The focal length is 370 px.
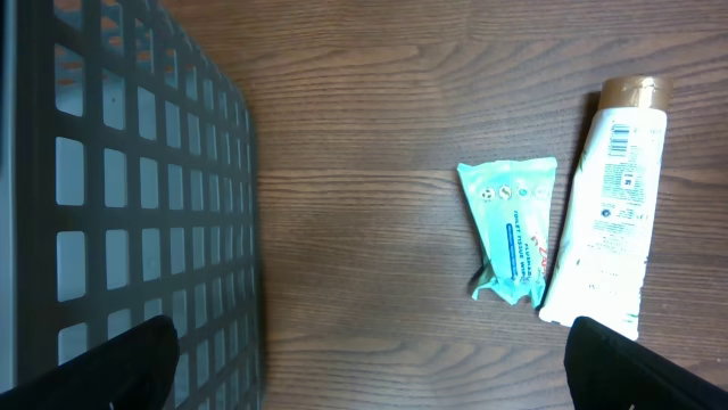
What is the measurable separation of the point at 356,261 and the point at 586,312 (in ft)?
0.68

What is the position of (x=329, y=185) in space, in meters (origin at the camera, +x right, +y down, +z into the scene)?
(-0.036, -0.021, 0.368)

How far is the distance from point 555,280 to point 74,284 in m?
0.33

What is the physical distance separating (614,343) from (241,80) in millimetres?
394

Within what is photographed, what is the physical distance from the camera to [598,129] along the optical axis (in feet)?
1.00

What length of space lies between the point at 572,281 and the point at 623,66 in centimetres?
19.9

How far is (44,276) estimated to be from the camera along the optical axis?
128 millimetres

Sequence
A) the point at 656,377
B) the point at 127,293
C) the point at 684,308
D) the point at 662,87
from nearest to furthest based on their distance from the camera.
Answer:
the point at 656,377 → the point at 127,293 → the point at 662,87 → the point at 684,308

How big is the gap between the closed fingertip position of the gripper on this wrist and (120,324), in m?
0.13

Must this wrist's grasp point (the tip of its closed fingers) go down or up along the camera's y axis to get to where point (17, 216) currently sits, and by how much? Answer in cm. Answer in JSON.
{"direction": "up", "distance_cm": 3.0}

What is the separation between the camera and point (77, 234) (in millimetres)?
143

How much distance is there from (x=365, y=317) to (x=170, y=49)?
0.27m

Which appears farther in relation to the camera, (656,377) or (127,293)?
(127,293)

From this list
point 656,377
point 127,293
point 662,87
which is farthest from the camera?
point 662,87

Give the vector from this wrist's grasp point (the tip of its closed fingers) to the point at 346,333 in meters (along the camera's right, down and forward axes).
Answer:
(-0.018, 0.090, 0.267)

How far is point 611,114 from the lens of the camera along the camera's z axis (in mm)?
297

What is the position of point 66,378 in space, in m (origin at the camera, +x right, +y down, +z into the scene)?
(-0.050, 0.029, 0.061)

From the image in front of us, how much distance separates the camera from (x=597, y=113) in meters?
0.31

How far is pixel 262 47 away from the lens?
38.4 centimetres

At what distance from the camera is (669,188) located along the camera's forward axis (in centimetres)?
32.1

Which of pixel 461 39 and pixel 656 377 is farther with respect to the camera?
pixel 461 39

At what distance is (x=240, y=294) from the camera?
31.1cm

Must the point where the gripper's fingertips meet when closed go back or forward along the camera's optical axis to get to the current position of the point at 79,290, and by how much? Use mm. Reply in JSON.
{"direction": "forward", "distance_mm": 47}

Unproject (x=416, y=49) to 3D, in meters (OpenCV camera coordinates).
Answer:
(0.050, -0.153, 0.359)

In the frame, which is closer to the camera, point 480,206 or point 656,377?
point 656,377

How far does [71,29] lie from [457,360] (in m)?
0.36

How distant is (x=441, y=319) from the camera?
1.142ft
